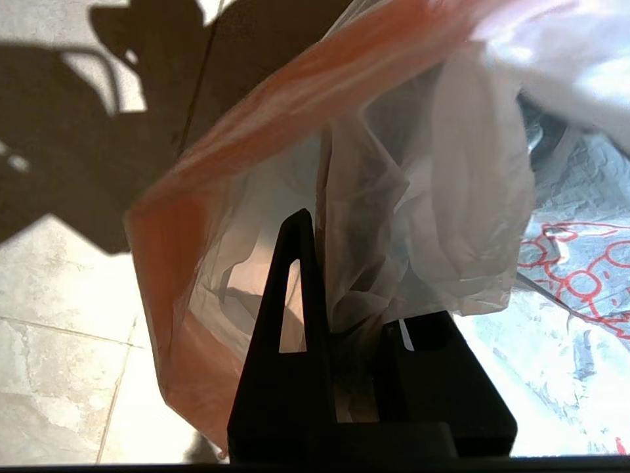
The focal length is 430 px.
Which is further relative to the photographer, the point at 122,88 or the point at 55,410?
the point at 55,410

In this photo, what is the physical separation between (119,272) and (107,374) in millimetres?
105

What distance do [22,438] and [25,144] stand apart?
0.935 feet

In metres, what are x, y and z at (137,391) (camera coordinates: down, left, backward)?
(0.149, 0.172, -0.400)

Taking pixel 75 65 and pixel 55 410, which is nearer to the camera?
pixel 75 65

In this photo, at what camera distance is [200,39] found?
32.0cm

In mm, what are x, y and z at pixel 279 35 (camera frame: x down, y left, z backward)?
(-156, 28, -329)

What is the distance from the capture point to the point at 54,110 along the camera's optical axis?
0.316m

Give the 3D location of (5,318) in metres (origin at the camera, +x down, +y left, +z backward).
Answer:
(0.072, 0.271, -0.358)

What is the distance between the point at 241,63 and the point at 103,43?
102 mm

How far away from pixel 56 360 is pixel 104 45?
0.277 meters

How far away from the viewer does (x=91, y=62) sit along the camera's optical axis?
12.24 inches

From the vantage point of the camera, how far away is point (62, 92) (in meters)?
0.314

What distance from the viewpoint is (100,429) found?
16.03 inches

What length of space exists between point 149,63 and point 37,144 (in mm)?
108

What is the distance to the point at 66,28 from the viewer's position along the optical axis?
0.302m

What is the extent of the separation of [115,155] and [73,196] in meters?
0.050

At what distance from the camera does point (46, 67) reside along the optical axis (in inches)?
12.08

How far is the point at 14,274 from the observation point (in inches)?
13.70

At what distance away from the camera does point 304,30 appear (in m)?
0.332
